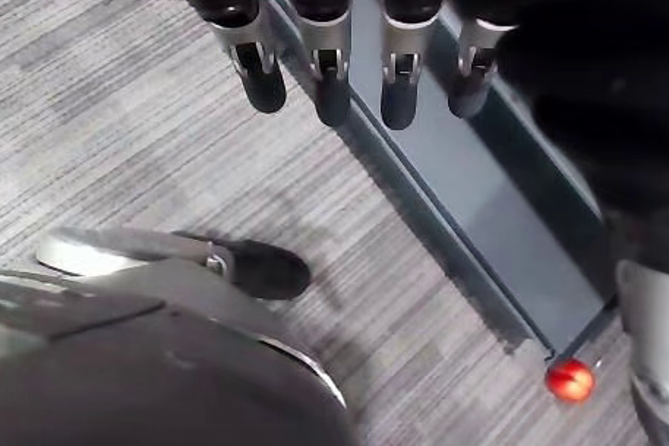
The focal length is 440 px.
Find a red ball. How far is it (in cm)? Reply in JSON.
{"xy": [570, 380], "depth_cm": 59.1}
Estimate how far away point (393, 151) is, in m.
0.474
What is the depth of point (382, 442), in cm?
57.4
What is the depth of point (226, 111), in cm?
56.0
